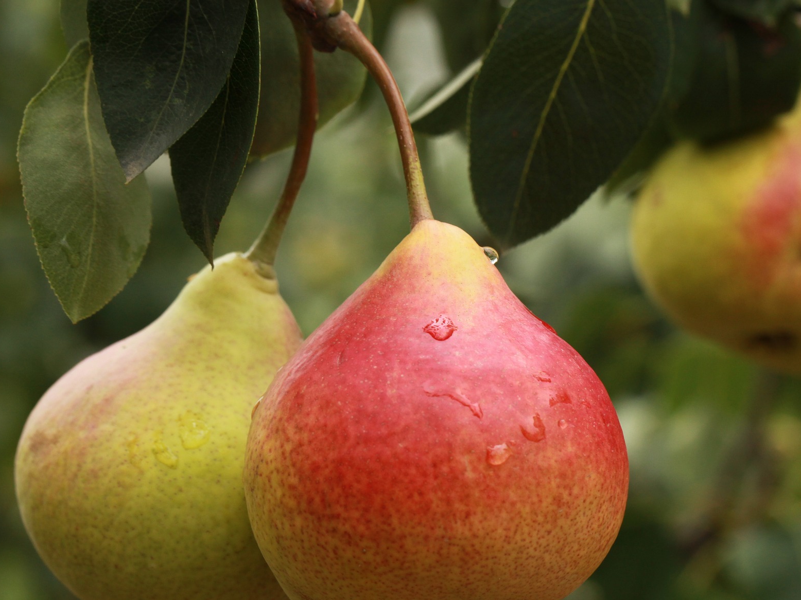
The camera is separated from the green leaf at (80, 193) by 31.7 centimeters.
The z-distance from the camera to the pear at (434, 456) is 26.7 centimeters.
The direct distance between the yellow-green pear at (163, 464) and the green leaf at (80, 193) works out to 6.4 centimeters.
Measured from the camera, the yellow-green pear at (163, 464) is 30.2 centimeters away.
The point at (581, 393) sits 28.2 centimeters from the camera.
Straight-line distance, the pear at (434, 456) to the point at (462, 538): 1.6 centimeters.
